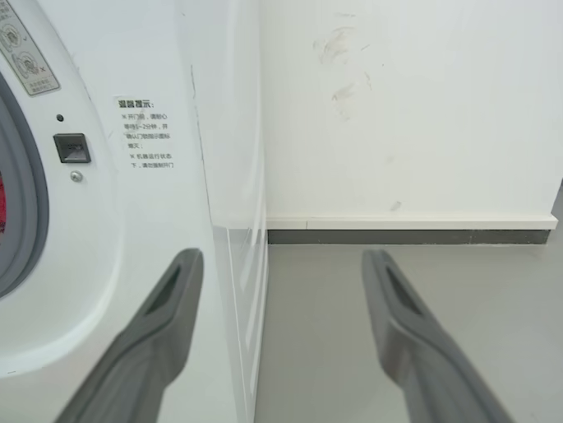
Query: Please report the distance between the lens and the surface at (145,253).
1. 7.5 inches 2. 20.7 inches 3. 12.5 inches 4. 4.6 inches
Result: 3
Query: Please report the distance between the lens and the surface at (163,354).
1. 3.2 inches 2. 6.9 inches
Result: 1
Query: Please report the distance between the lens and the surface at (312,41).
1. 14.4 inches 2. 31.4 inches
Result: 2
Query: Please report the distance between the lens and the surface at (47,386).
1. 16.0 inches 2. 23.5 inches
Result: 1
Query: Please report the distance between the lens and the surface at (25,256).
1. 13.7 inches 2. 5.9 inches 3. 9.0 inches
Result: 1
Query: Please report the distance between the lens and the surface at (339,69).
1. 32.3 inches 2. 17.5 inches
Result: 1
